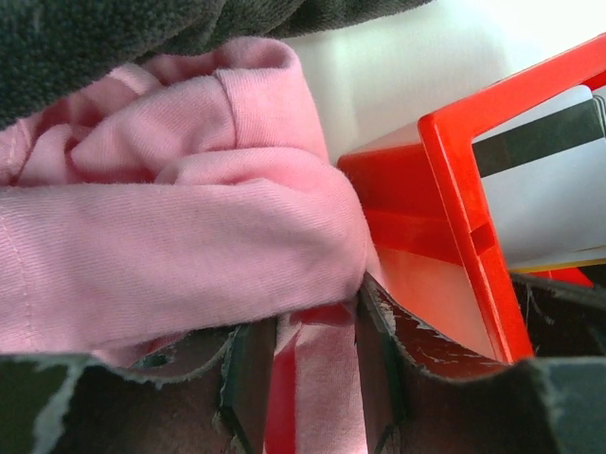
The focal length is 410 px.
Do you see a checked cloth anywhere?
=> no
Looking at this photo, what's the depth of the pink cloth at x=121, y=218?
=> 3.5 inches
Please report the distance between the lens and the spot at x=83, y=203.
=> 3.5 inches
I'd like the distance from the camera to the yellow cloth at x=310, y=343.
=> This image doesn't seem to have a yellow cloth in it.
